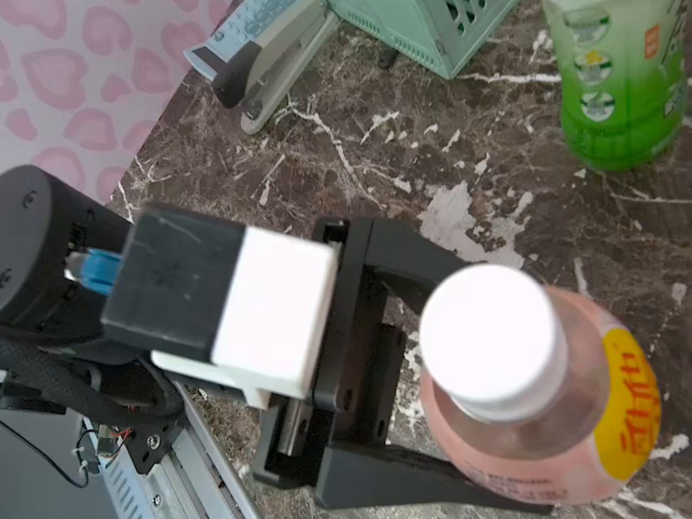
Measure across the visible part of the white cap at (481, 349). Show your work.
Real size ≈ 2.9 cm
Endpoints: (429, 372), (557, 316)
Apparent size = √((557 − 429)² + (372 − 316)²) = 140 px
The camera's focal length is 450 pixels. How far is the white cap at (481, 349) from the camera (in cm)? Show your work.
Depth = focal length × real size / apparent size = 450 × 2.9 / 140 = 9.3 cm
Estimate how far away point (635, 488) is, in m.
0.247
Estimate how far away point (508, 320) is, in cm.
9.5
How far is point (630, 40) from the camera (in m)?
0.208
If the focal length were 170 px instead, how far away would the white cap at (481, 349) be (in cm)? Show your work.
Depth = focal length × real size / apparent size = 170 × 2.9 / 140 = 3.5 cm
